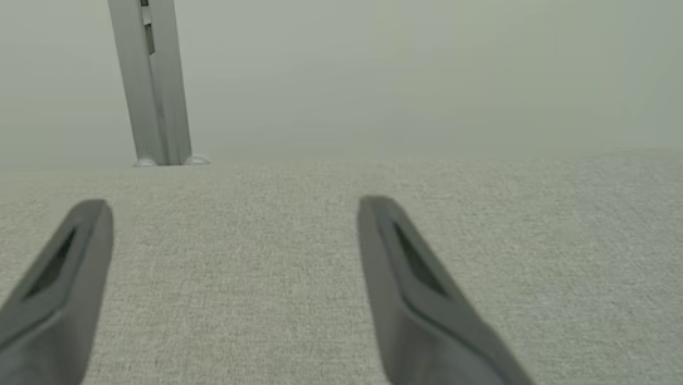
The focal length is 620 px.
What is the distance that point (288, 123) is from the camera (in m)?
0.78

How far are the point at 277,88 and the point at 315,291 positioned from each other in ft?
1.52

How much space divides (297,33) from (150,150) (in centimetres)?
24.4

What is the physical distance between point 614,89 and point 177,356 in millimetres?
666

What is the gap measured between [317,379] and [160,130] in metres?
0.56

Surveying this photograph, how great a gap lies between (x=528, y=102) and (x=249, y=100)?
1.087 ft

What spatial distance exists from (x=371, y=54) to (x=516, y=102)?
183 mm

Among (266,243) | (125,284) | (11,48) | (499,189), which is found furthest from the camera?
(11,48)

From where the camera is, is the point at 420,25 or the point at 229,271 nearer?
the point at 229,271

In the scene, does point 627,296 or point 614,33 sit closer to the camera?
point 627,296

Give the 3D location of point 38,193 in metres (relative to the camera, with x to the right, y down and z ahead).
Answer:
(-0.228, 0.002, 0.438)

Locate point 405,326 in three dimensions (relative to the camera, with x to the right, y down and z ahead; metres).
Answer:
(0.008, 0.018, 0.088)

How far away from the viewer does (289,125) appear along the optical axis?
0.78 m

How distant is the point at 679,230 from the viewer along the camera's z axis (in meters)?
0.41

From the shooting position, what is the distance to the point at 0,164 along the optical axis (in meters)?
0.78

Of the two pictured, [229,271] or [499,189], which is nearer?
[229,271]

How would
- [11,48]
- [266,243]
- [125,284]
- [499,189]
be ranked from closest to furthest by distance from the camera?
[125,284]
[266,243]
[499,189]
[11,48]

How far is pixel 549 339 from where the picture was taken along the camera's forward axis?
317mm

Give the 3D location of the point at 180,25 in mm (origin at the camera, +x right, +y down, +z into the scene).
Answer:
(-188, -198, 709)

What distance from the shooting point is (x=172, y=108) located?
2.498ft

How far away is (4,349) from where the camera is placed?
2.78 inches

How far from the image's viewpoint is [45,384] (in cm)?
7.5

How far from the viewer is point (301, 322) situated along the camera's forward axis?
0.31 meters
